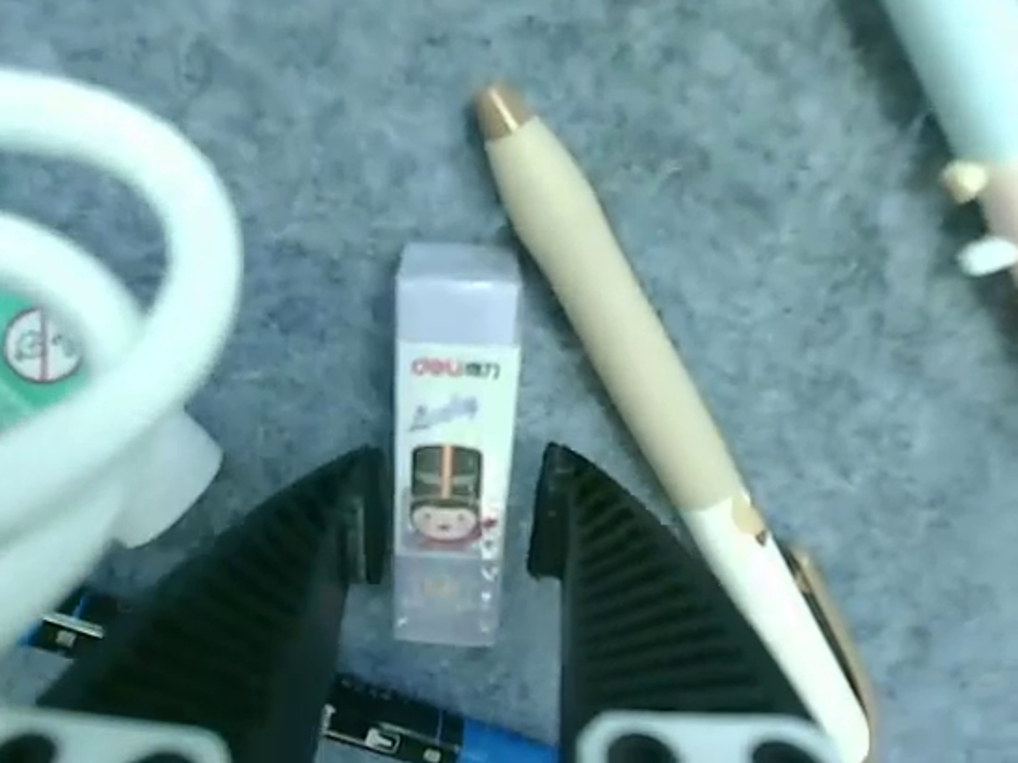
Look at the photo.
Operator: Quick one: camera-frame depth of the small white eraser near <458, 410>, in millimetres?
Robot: Estimated at 109 mm.
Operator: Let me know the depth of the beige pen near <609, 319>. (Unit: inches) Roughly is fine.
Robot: I'd say 4 in.
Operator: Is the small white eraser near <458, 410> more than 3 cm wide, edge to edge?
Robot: No.
